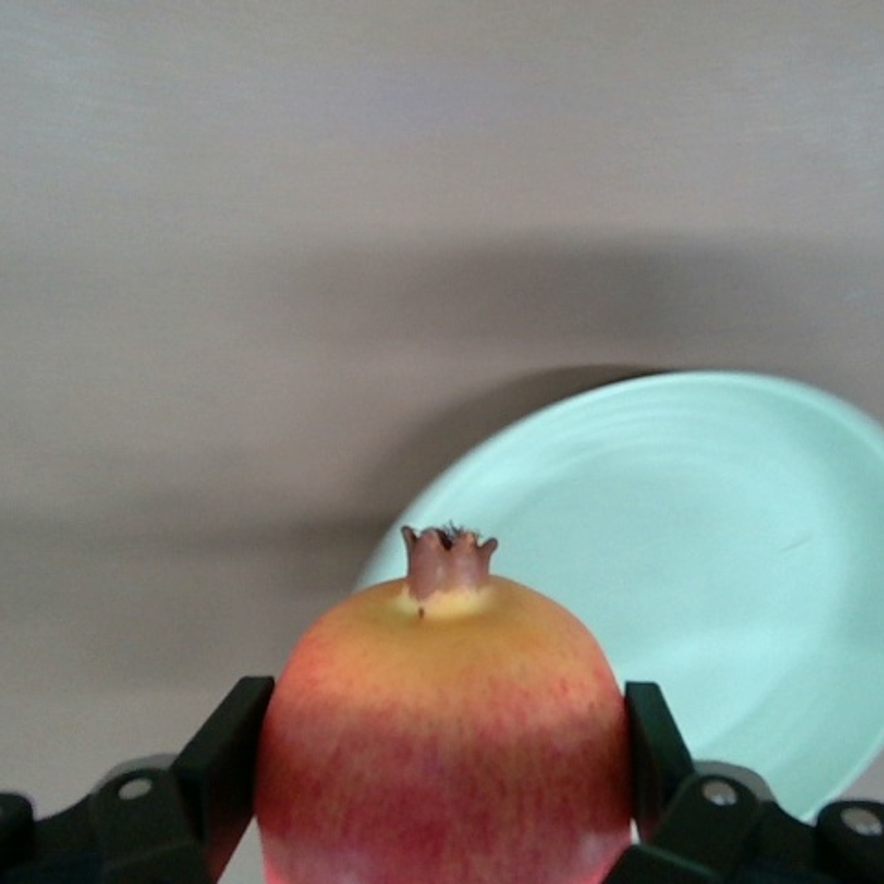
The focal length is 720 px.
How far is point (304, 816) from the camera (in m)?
0.12
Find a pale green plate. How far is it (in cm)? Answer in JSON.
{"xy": [732, 525], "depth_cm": 26.3}
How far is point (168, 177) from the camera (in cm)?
19.7
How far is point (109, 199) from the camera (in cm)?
19.6
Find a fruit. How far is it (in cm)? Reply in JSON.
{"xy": [446, 732], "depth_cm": 11.7}
